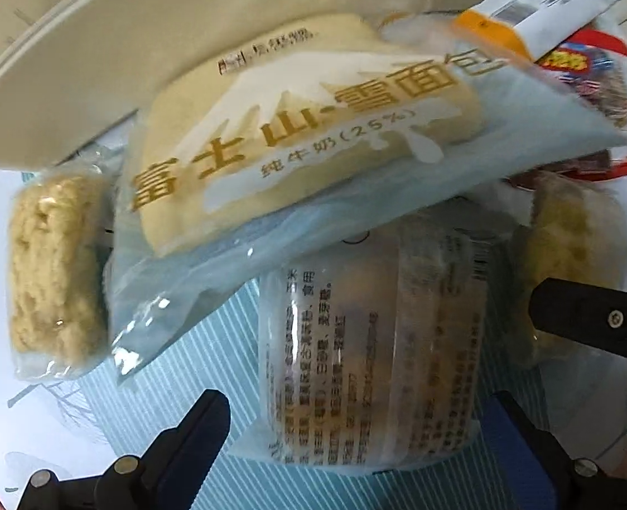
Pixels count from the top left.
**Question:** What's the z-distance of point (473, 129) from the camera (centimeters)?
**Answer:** Maybe 9.4 cm.

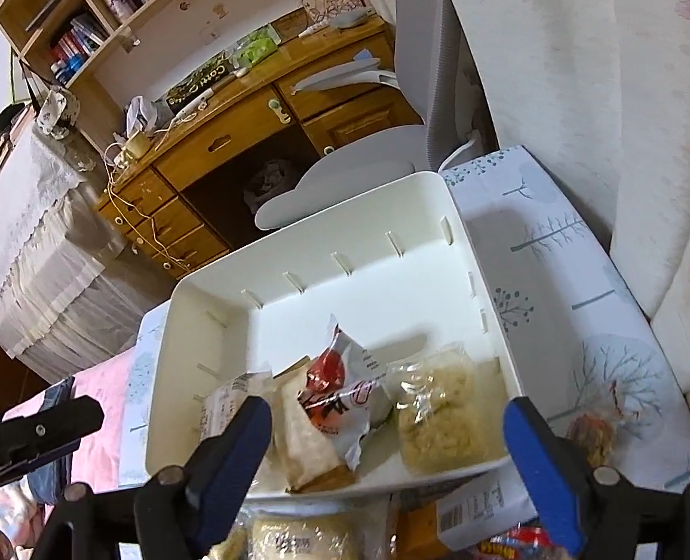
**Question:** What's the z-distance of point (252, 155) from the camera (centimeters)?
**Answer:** Maybe 159.1 cm.

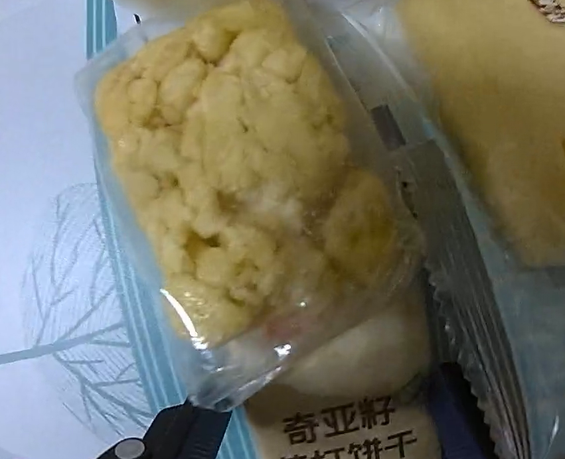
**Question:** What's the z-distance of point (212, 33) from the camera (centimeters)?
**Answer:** Maybe 8.7 cm.

